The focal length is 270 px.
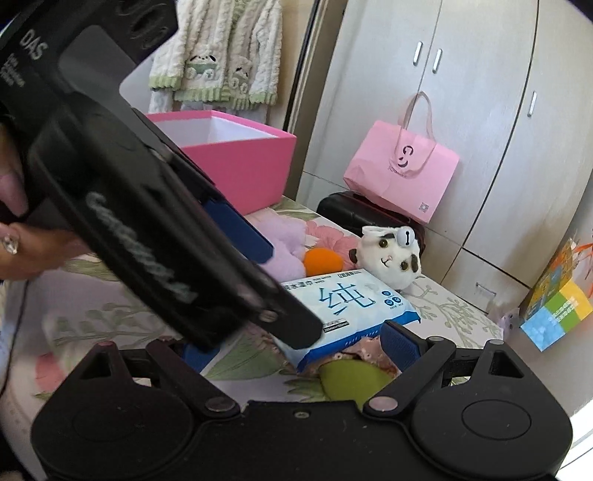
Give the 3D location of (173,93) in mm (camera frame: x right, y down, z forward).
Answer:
(-486, -649, 821)

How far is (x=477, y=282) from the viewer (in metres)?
0.889

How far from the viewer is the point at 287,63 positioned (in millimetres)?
1009

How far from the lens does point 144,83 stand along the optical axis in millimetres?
1102

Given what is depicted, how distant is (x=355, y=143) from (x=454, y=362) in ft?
3.242

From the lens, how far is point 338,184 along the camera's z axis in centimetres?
104.0

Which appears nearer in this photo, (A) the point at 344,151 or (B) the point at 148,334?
(B) the point at 148,334

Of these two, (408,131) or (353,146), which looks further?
(353,146)

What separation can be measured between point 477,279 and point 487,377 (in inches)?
40.51

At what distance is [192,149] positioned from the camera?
0.774ft

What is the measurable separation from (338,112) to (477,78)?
0.535m

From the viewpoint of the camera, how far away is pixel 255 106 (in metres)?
1.078

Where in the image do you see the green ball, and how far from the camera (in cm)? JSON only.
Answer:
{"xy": [352, 377], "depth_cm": 16.7}

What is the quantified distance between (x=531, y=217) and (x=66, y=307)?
3.711 ft

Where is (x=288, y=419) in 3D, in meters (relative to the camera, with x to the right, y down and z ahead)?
(-0.003, 0.034, 0.053)

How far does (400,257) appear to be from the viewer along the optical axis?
0.265m

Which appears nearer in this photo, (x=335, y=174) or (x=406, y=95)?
(x=406, y=95)

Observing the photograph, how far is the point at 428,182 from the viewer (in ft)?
2.440
